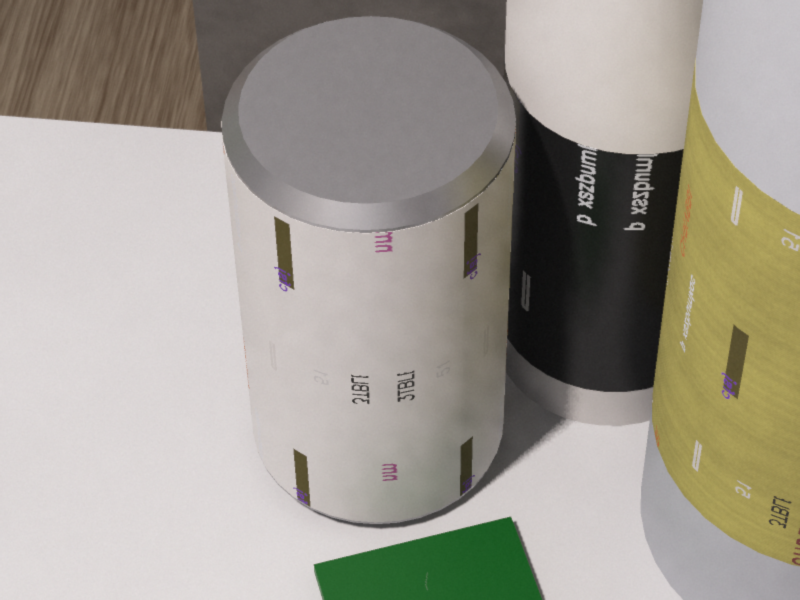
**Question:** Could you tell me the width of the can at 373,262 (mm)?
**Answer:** 64

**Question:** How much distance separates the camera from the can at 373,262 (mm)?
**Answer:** 489

